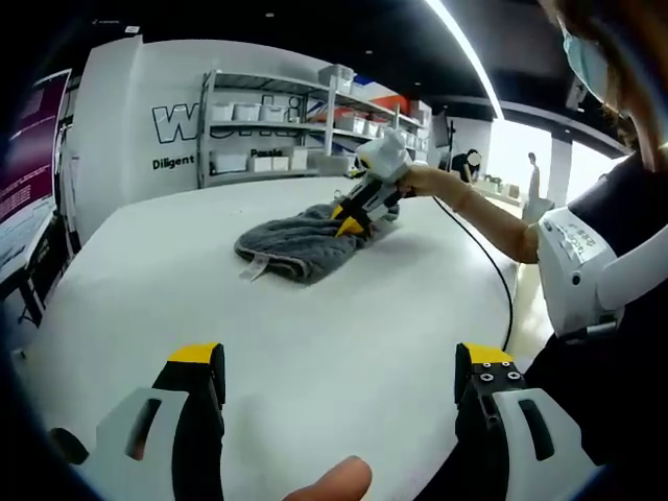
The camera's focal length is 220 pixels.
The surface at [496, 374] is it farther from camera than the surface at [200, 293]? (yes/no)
no
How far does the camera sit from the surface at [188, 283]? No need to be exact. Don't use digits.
twenty-four centimetres
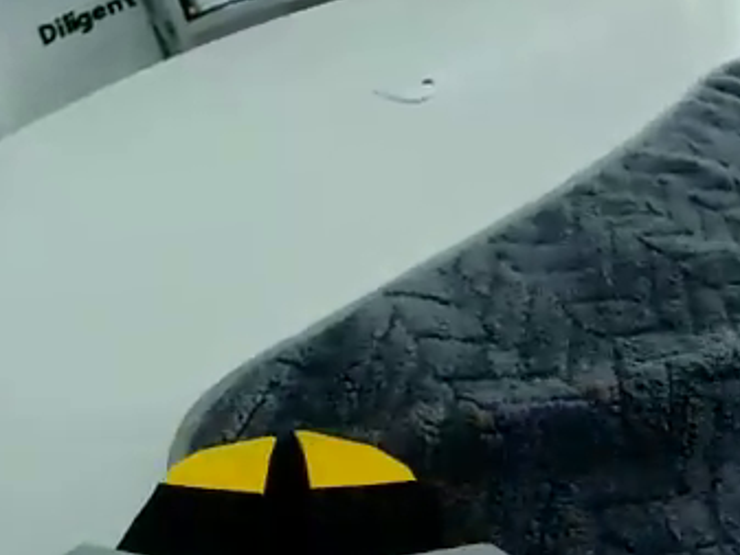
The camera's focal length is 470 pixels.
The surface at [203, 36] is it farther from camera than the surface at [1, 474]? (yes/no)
yes
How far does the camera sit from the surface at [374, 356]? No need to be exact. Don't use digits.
fourteen centimetres
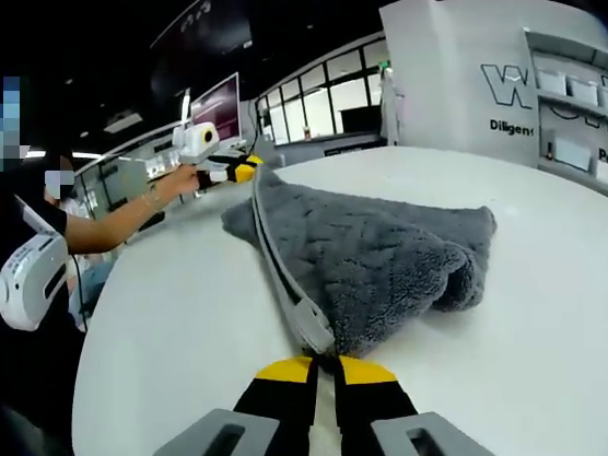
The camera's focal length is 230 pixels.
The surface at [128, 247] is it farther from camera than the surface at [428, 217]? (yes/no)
yes
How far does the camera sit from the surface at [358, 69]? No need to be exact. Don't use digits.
three hundred thirty-six centimetres
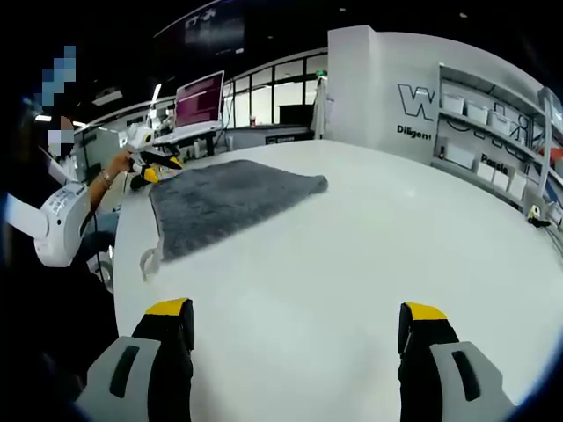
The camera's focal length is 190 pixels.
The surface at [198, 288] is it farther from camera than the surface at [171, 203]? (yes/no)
no
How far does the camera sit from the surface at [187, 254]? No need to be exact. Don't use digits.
twenty-one centimetres
